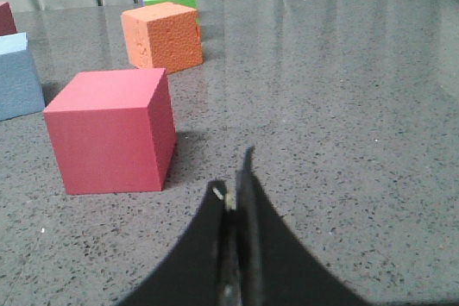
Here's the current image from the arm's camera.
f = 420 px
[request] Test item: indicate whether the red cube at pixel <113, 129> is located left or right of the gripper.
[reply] Left.
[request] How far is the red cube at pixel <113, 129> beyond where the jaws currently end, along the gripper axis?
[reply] 12.7 cm.
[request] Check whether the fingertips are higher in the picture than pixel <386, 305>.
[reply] Yes.
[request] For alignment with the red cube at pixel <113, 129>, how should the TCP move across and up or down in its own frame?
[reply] 7.0 cm to the left, then 3.5 cm down.
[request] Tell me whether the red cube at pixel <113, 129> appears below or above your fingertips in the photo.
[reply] Above.
